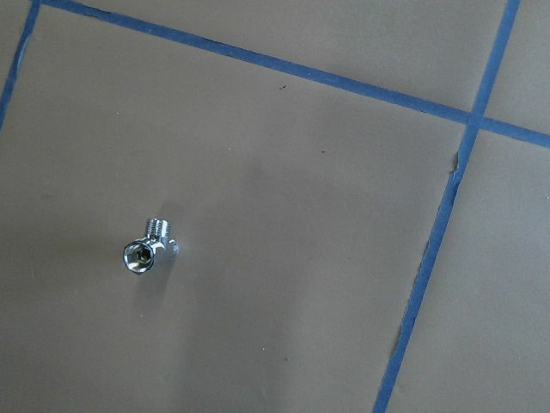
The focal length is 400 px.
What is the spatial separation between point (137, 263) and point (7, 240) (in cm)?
15.5

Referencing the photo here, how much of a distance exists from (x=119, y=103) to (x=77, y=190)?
8.6 cm

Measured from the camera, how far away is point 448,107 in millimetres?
327

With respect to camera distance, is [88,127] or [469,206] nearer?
[469,206]

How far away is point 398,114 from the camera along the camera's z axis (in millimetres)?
331

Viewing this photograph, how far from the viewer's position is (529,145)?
32.1cm

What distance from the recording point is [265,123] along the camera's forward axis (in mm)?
341

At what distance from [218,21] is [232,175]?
0.134 metres

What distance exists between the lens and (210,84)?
345 millimetres

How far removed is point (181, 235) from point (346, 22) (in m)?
0.229

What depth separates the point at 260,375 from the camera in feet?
1.110

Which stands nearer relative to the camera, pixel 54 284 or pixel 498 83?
pixel 498 83

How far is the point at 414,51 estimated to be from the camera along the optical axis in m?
0.330

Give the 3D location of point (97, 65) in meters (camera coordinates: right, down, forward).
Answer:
(-0.159, -0.124, 0.355)

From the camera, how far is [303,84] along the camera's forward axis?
13.31 inches

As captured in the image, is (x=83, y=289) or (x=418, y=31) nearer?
(x=418, y=31)

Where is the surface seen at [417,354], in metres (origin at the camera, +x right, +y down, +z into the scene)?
(0.116, 0.123, 0.327)

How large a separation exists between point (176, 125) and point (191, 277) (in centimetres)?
13.3

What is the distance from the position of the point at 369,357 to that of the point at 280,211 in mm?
142

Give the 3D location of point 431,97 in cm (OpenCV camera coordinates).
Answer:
(12.9, -8.9, 32.8)

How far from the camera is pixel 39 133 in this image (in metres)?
0.359
